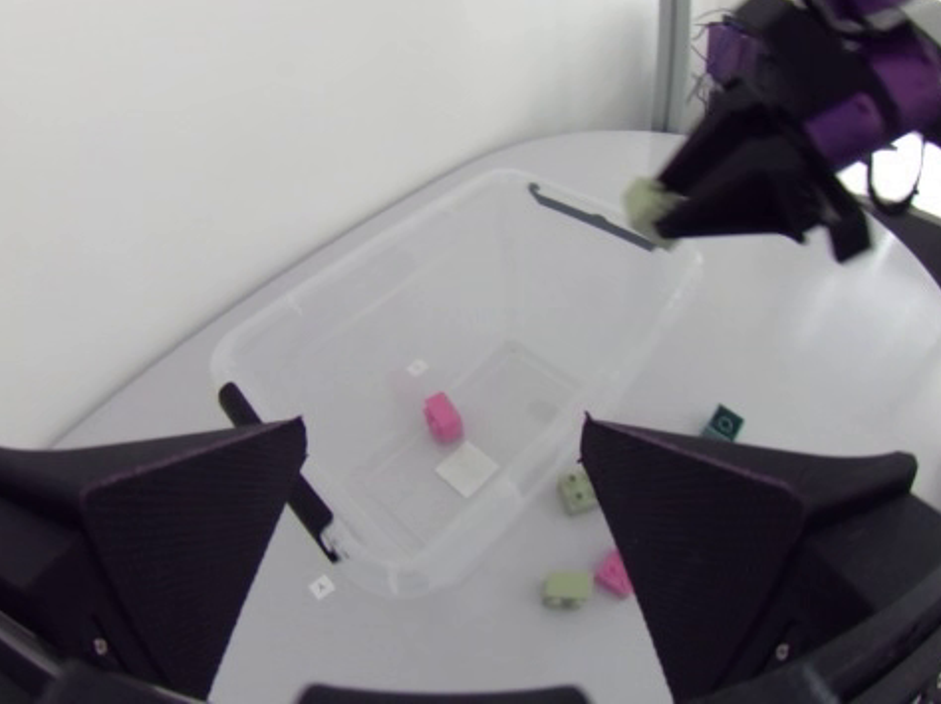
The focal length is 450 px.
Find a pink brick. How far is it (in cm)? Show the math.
Position in the image: (441, 413)
Endpoints: (431, 396), (453, 440)
Apparent span = sqrt((453 - 431)^2 + (440 - 396)^2) = 49 px
True span: about 4.3 cm
Depth = focal length * true span / apparent span = 450 * 4.3 / 49 = 39.5 cm
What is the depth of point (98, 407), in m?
0.459
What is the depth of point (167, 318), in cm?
50.0
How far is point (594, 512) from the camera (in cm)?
32.2
